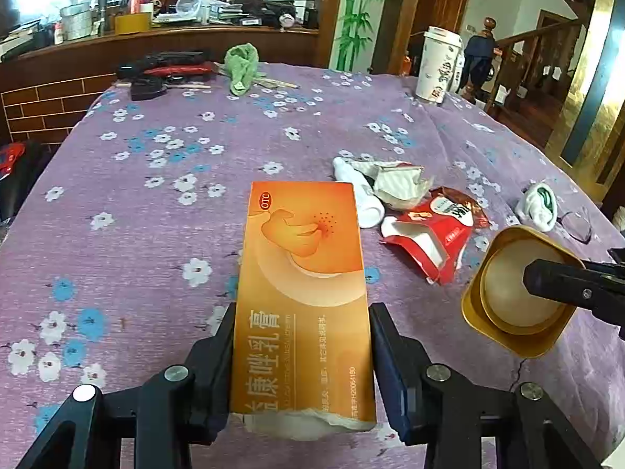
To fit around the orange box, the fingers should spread 4.4 centimeters.
